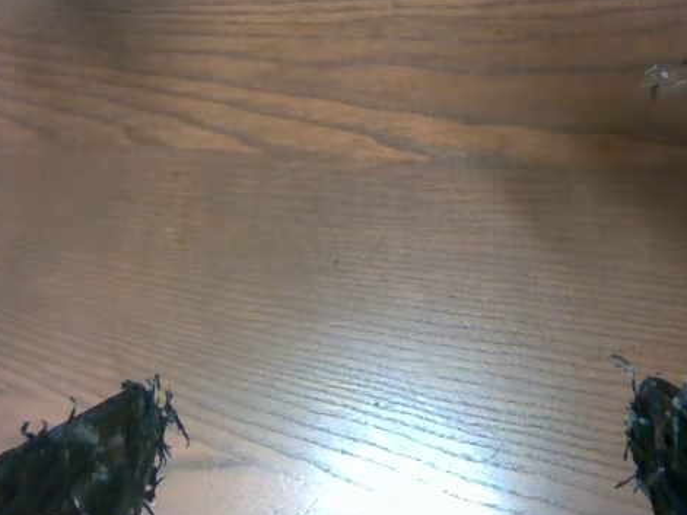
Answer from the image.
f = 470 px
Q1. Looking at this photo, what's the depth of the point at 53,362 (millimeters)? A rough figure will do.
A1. 340 mm

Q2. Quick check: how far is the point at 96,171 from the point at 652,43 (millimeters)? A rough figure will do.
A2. 337 mm

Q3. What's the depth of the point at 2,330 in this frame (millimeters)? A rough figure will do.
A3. 361 mm

